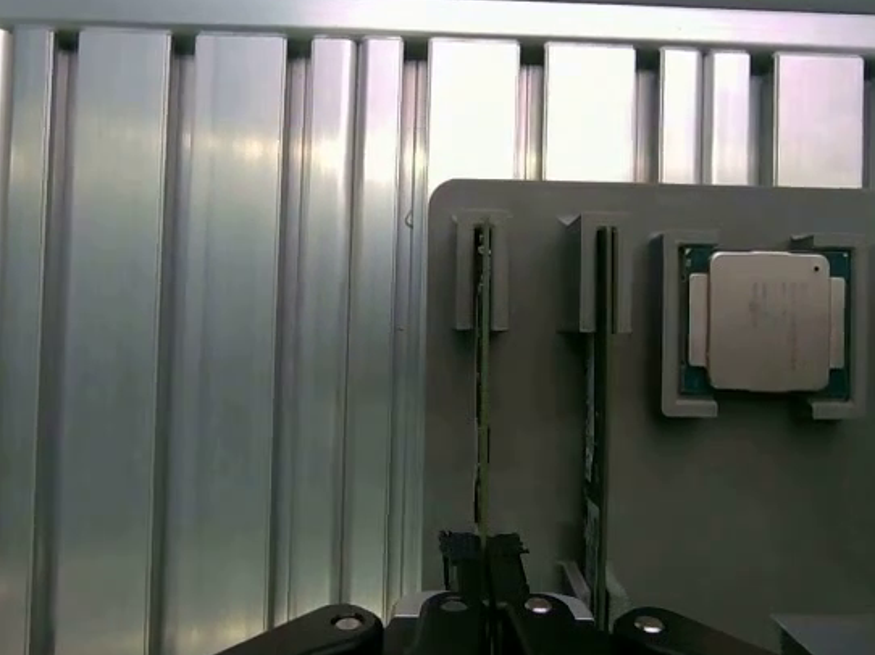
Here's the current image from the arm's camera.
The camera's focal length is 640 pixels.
The square silver processor seen at (769, 299) appears at a camera distance of 195 millimeters.
For the square silver processor seen at (769, 299), the width is 39 millimeters.
